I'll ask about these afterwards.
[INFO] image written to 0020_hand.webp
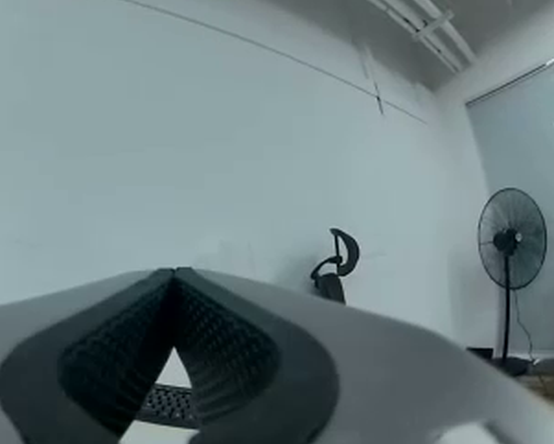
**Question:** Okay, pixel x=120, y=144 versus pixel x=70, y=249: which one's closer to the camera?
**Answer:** pixel x=70, y=249

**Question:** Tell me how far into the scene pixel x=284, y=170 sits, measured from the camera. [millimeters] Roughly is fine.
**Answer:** 1345

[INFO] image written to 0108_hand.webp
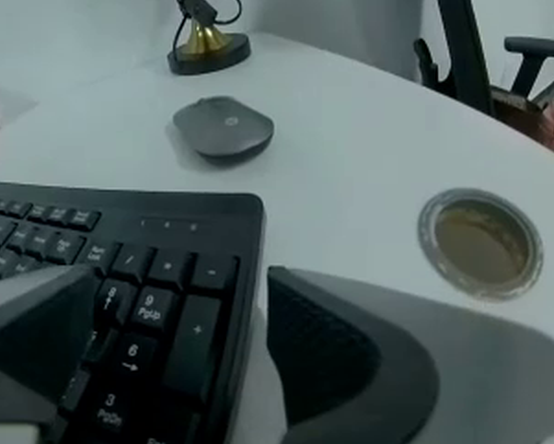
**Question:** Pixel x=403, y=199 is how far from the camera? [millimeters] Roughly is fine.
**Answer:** 172

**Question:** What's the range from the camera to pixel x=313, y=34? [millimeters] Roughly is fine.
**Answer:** 523

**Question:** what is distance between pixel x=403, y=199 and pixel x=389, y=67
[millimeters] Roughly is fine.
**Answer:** 688

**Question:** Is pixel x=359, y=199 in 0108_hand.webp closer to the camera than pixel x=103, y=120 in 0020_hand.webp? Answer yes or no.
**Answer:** yes

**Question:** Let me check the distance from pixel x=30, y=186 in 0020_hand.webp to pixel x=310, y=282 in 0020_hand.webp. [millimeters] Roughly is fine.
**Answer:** 1211

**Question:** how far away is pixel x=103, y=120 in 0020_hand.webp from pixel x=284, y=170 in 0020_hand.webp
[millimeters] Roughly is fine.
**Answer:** 844

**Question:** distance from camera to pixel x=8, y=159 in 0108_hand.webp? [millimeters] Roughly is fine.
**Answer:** 224

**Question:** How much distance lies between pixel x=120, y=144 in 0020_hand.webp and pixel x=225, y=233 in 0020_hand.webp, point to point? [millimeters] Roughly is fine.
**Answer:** 524

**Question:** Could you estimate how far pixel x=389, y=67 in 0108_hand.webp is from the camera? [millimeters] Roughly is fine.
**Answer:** 692

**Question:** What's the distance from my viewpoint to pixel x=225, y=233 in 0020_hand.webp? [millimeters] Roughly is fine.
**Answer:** 1101

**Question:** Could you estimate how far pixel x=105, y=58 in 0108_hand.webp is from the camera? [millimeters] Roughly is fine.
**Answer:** 355

